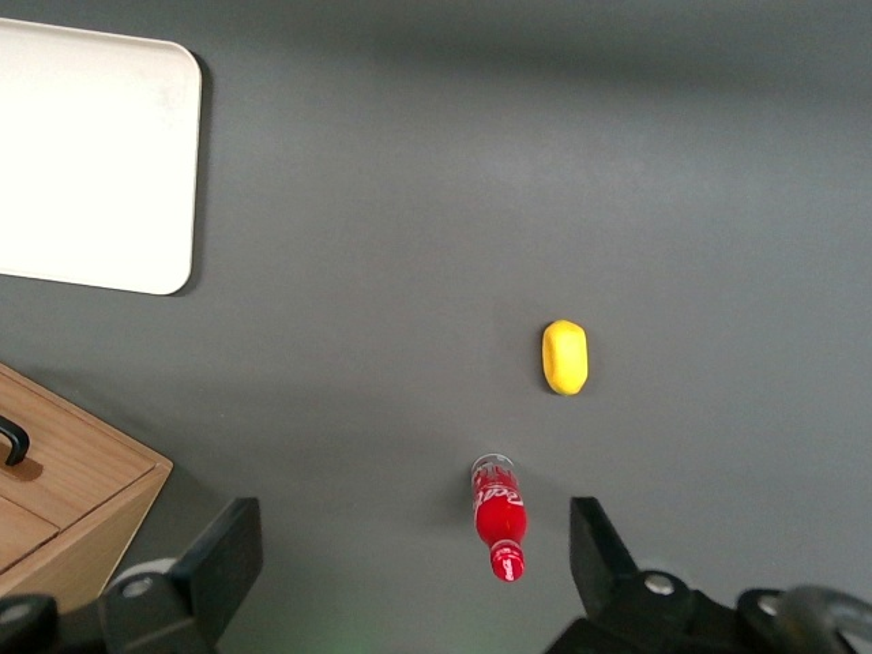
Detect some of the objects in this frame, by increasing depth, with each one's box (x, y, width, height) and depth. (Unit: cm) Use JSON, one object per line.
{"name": "red soda bottle", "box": [471, 454, 56, 128], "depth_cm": 48.8}
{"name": "wooden drawer box", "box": [0, 365, 172, 245], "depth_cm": 50.9}
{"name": "yellow block", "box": [542, 320, 47, 75], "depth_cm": 55.5}
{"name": "white tray", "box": [0, 19, 202, 275], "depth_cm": 56.4}

